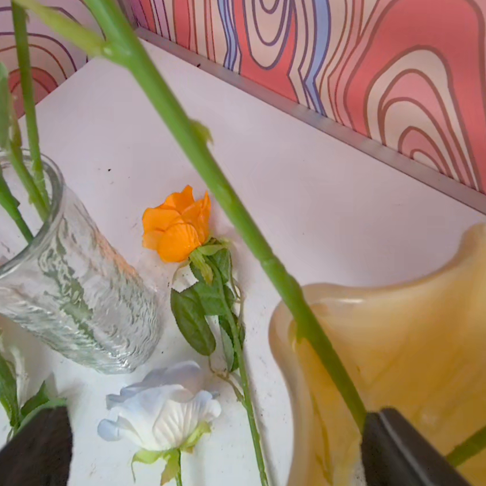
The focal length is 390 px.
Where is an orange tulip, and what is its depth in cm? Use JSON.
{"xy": [175, 222], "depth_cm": 35.5}
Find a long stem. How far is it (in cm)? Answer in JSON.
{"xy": [175, 452], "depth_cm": 28.9}
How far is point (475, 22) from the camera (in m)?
0.315
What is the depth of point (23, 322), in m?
0.229
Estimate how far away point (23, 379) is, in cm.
35.2
